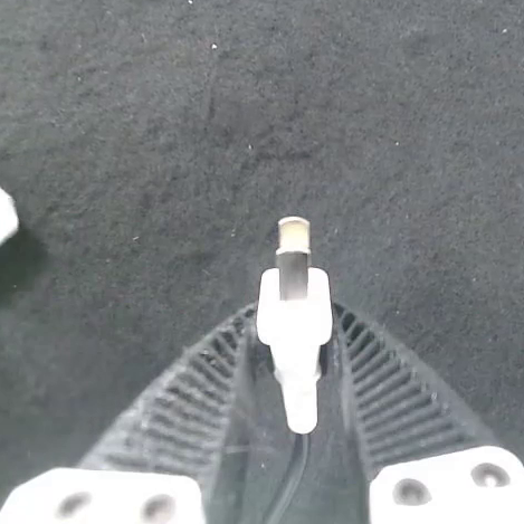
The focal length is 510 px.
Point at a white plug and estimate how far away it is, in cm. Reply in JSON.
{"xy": [295, 317], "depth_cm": 11.3}
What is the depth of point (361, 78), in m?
0.206
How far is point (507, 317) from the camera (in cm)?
18.7
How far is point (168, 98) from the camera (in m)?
0.200
